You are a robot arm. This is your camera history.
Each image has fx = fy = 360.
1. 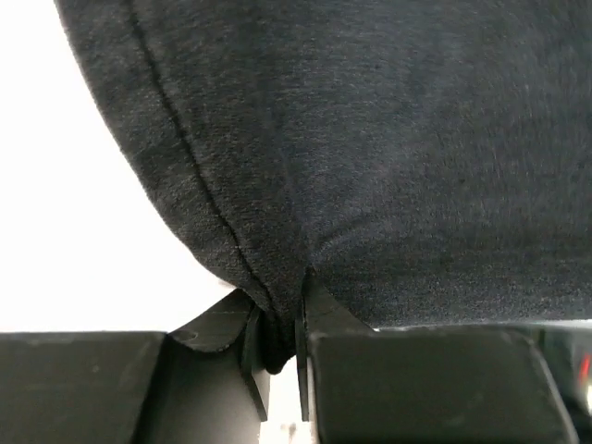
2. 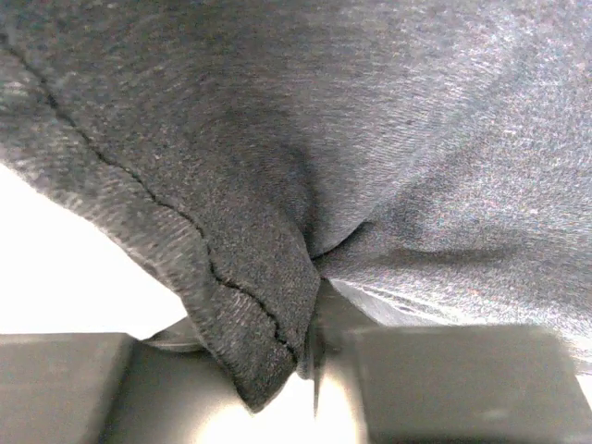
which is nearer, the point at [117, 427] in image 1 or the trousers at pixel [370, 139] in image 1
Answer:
the point at [117, 427] in image 1
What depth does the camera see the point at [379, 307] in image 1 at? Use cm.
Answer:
16.3 cm
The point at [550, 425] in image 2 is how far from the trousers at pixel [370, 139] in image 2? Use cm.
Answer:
9.0 cm
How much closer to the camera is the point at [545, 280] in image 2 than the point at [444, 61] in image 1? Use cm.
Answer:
2.5 cm
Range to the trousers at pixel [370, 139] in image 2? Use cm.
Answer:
10.8 cm
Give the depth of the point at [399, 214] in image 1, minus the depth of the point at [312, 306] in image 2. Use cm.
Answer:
6.7 cm
